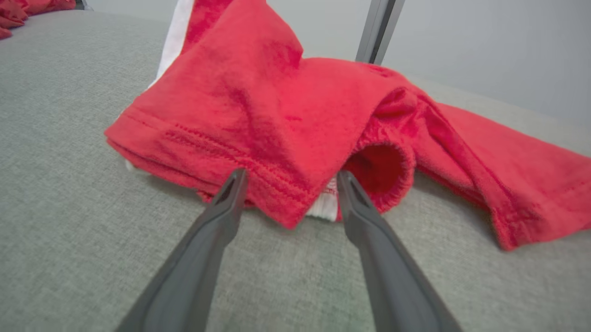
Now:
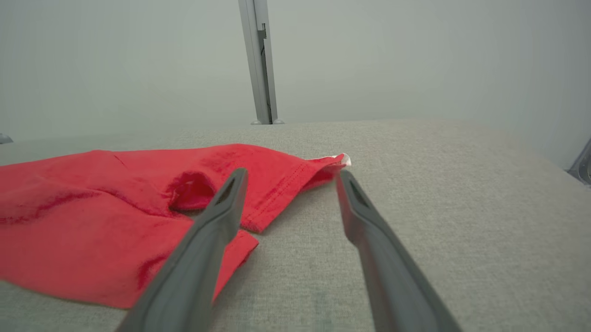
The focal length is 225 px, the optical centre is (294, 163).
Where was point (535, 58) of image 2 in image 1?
out of view
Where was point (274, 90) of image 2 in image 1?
[392, 30]
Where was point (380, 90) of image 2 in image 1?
[532, 75]
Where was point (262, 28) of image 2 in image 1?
out of view
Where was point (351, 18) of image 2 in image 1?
out of view
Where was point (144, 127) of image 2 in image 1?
hidden
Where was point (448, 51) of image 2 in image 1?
out of view
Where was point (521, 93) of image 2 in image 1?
out of view
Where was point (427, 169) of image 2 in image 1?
out of view
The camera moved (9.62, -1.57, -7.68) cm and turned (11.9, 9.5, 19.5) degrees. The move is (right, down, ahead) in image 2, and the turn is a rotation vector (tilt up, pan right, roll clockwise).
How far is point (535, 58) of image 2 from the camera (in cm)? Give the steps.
In image 1: out of view, so can't triangulate
Depth by eye ≈ 54.5 cm
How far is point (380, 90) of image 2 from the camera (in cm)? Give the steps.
In image 1: (532, 75)
Lens distortion: too large to triangulate
Depth by eye ≈ 62.5 cm
